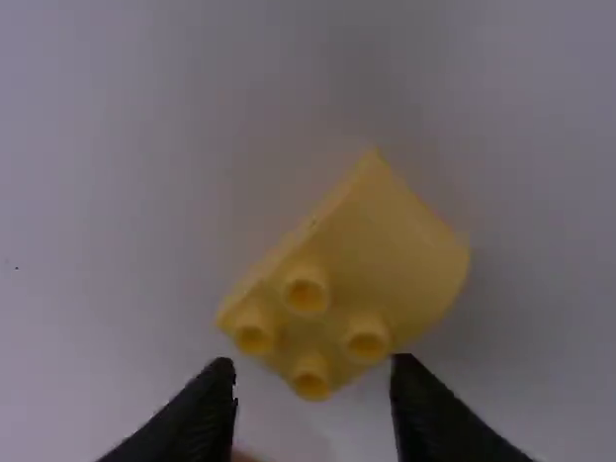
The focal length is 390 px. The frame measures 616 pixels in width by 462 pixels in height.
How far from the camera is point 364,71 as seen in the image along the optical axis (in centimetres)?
7.6

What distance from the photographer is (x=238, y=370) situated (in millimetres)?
115

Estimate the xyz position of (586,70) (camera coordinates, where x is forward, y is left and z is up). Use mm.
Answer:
(70, -51, 29)

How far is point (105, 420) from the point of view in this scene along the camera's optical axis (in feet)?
0.444

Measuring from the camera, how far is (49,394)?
134 millimetres

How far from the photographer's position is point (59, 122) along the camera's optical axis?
3.53 inches

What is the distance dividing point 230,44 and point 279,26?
10 mm

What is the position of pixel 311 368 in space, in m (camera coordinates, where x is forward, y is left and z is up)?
(0.082, -0.001, -0.029)

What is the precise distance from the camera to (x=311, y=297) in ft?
0.254

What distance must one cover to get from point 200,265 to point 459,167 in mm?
67

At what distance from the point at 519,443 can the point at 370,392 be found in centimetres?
4.7

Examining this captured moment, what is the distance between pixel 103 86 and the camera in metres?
0.085

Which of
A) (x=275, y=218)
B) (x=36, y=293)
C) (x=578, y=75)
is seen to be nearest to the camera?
(x=578, y=75)

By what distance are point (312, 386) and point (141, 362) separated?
63mm

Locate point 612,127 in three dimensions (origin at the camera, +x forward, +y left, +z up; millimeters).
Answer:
(73, -58, 20)

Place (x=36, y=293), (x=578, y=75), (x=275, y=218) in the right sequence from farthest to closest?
(x=36, y=293)
(x=275, y=218)
(x=578, y=75)

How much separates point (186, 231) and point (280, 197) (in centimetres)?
2.6

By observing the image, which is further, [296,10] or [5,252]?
[5,252]

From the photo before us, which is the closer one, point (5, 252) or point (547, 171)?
point (547, 171)

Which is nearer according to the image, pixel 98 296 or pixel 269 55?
pixel 269 55

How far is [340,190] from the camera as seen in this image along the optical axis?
79mm

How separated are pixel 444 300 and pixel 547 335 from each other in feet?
0.128

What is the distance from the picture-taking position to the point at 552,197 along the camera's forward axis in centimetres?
8.0
